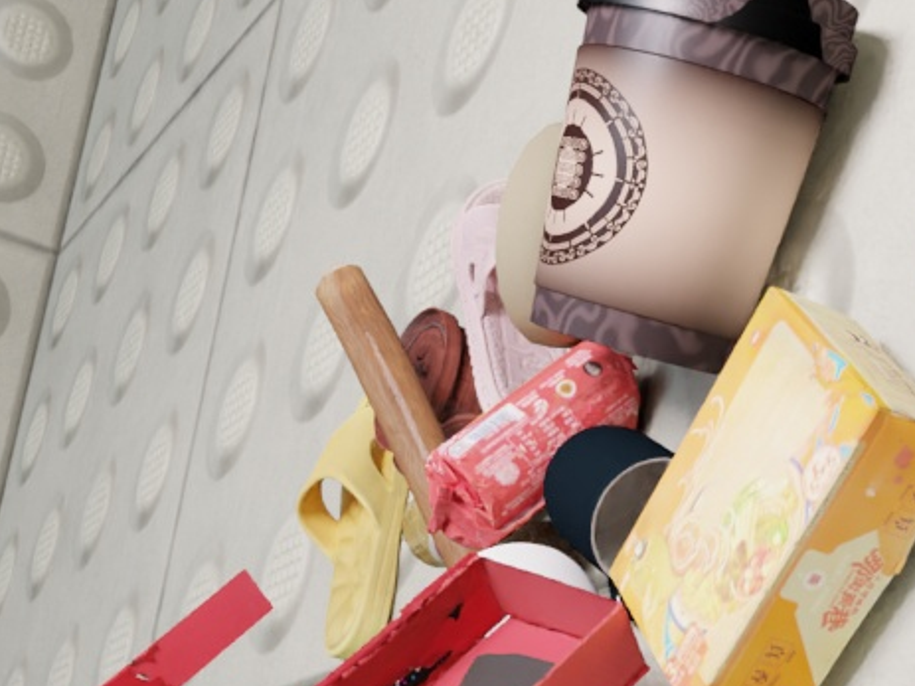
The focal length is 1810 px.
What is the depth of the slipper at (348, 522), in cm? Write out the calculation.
Edge pixels: (366, 403), (336, 659)
True size parallel to the image plane ≈ 21.9 cm
Size in pixels = √((366 - 336)² + (659 - 403)²) = 258 px
Distance from the camera = focal length · true size / size in pixels = 1810 · 21.9 / 258 = 153.6 cm
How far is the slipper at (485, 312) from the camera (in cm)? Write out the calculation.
Edge pixels: (463, 202), (527, 381)
True size parallel to the image plane ≈ 13.9 cm
Size in pixels = √((527 - 463)² + (381 - 202)²) = 190 px
Distance from the camera = focal length · true size / size in pixels = 1810 · 13.9 / 190 = 132.4 cm
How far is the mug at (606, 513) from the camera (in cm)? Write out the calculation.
Edge pixels: (640, 430), (572, 556)
True size parallel to the image plane ≈ 9.0 cm
Size in pixels = √((640 - 572)² + (556 - 430)²) = 143 px
Distance from the camera = focal length · true size / size in pixels = 1810 · 9.0 / 143 = 113.9 cm
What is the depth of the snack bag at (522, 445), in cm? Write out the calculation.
Edge pixels: (427, 522), (635, 365)
True size parallel to the image plane ≈ 17.3 cm
Size in pixels = √((635 - 427)² + (522 - 365)²) = 261 px
Distance from the camera = focal length · true size / size in pixels = 1810 · 17.3 / 261 = 120.0 cm
